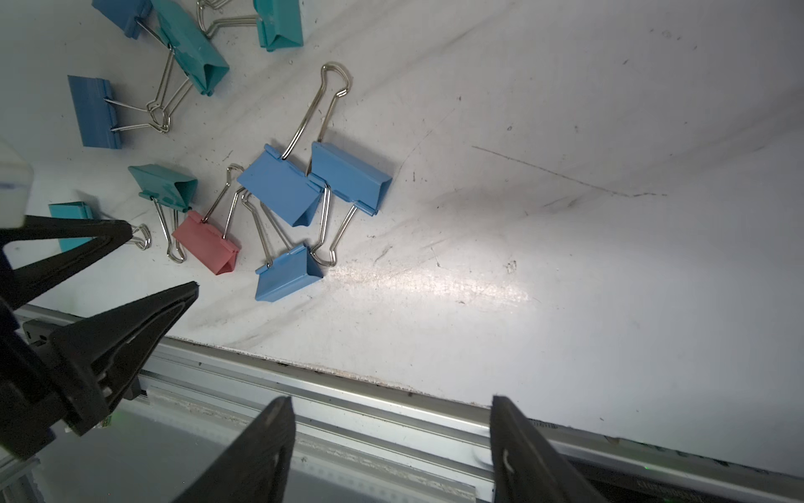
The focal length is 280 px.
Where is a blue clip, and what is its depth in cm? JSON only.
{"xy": [90, 91], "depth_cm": 22.5}
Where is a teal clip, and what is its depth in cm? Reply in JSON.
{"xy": [199, 58], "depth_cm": 18.3}
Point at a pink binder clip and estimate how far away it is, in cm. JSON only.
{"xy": [204, 242], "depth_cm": 23.0}
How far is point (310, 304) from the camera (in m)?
0.23
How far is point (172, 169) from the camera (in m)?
0.24
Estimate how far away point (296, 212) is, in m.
0.19
